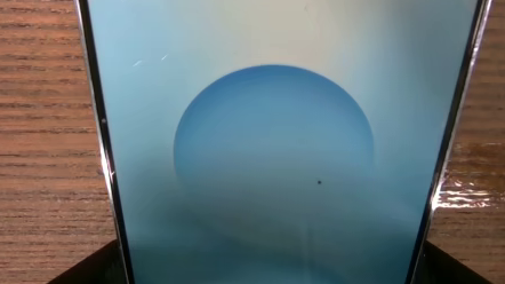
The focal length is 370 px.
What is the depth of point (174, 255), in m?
0.08
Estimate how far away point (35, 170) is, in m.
0.09
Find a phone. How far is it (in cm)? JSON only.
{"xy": [281, 33], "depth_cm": 6.6}
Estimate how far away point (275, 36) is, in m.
0.07
